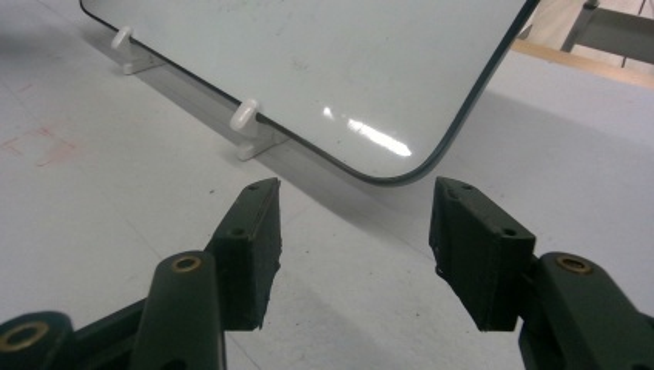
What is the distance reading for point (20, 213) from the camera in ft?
0.61

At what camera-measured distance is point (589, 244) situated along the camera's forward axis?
0.598 ft

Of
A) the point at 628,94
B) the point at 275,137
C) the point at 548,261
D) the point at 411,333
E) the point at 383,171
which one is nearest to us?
the point at 548,261

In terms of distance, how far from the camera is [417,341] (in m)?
0.14

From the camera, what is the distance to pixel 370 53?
18.3 centimetres

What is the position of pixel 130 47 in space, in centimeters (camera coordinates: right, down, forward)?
(-16.8, -11.8, 28.6)

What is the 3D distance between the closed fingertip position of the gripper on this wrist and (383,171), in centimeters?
6.0

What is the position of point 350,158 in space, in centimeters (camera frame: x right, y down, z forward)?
(1.3, -1.4, 17.6)

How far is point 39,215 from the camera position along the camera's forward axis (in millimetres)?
186

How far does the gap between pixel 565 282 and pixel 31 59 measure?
1.415 ft

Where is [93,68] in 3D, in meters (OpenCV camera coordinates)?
(-0.214, -0.107, 0.306)

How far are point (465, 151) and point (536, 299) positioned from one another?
18.3cm

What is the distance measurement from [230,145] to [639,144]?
0.983 feet

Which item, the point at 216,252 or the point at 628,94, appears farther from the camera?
the point at 628,94

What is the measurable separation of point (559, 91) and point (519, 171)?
0.441 ft

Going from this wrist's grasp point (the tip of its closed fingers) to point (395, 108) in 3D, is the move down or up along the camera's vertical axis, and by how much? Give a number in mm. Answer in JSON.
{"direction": "up", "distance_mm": 45}

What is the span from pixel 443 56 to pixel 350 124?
0.185 ft

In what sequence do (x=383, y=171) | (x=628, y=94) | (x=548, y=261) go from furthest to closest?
(x=628, y=94) → (x=383, y=171) → (x=548, y=261)

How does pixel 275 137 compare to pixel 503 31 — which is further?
pixel 275 137

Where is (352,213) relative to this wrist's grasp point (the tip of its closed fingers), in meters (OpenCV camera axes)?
(0.006, 0.010, 0.081)

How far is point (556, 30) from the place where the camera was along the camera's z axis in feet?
7.20

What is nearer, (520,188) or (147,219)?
(147,219)

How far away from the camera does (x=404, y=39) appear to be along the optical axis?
6.92 inches

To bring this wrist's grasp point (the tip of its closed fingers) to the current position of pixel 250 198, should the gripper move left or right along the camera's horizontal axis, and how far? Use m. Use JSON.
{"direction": "left", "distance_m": 0.029}

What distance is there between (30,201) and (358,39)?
0.21 metres

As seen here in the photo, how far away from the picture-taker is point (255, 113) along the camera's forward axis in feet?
0.67

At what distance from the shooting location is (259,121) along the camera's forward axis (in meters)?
0.21
